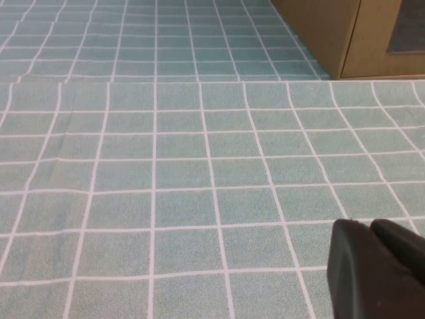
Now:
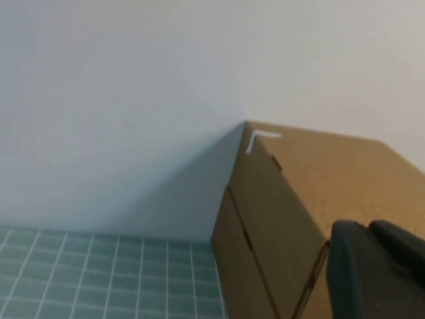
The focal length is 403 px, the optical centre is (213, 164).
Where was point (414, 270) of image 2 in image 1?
on the gripper
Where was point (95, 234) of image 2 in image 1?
out of view
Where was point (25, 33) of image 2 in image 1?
out of view
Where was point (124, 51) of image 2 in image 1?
out of view
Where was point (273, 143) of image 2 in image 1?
out of view
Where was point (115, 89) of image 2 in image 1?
out of view
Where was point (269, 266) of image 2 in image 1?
out of view
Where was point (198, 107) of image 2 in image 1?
out of view
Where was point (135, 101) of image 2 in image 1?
out of view
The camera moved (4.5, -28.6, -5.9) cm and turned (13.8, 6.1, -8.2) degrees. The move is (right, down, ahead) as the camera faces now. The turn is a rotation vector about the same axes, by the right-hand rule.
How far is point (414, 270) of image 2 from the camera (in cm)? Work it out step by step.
In image 1: it moves with the camera, so can't triangulate
Depth by eye ≈ 8.7 cm
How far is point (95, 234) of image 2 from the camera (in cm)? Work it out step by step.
In image 1: out of view, so can't triangulate
Depth by eye ≈ 81.4 cm
